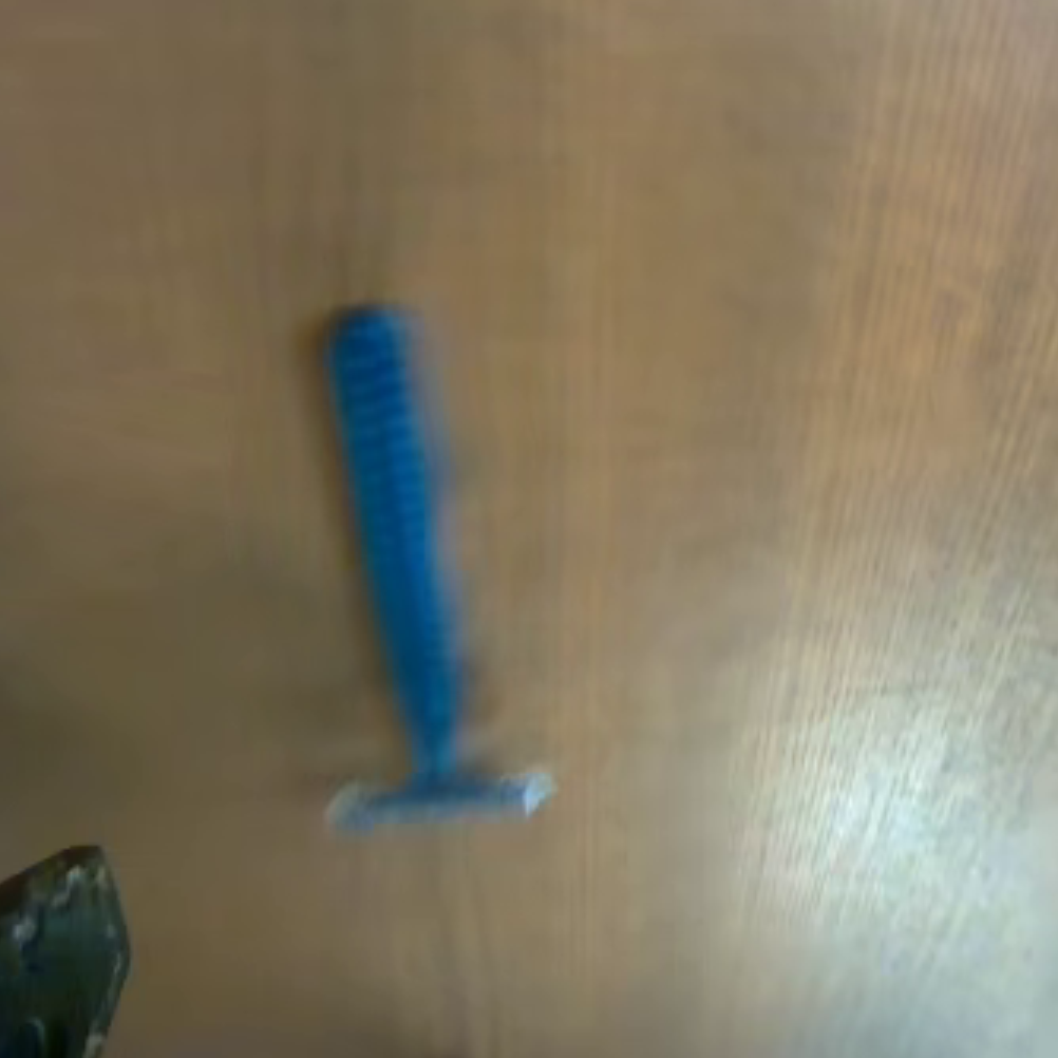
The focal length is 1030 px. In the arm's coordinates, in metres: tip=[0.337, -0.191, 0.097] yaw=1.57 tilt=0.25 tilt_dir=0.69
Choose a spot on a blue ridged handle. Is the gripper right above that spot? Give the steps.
Blue ridged handle: pixel (384, 419)
Spot straight below the gripper: (525, 379)
Offset right in the picture ≈ -0.024 m
Offset up in the picture ≈ -0.005 m
Picture right, in the arm's axes = (cos(yaw), sin(yaw)) = (cos(1.57), sin(1.57)) = (0.001, 1.000)
Picture up, in the arm's axes = (-sin(yaw), cos(yaw)) = (-1.000, 0.001)
Move = offset right · picture right + offset up · picture up = -0.024 · (0.001, 1.000) + (-0.005) · (-1.000, 0.001) = (0.005, -0.024) m
Target = tip + move = (0.337, -0.191) + (0.005, -0.024) = (0.342, -0.215) m
Distance to move = √(0.005² + (-0.024)²) = 0.025 m
Lined up (within 0.02 m)? 0.025 ≥ 0.02, so no
